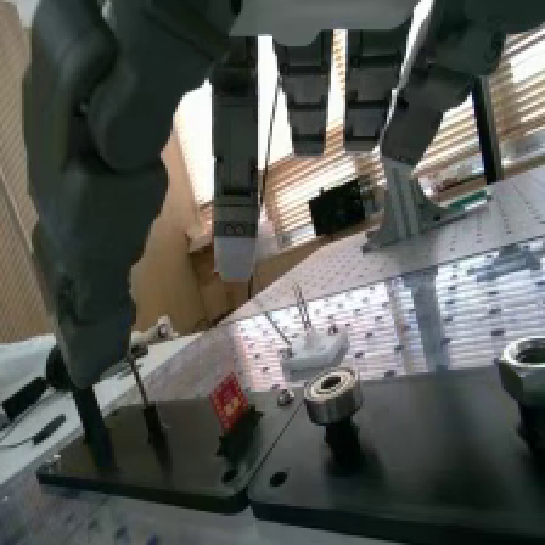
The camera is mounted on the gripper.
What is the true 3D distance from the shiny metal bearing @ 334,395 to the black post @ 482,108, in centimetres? 192.1
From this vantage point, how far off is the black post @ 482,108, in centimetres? 163.5
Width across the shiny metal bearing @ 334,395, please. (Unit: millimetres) 20
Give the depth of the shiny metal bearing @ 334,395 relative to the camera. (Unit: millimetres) 127
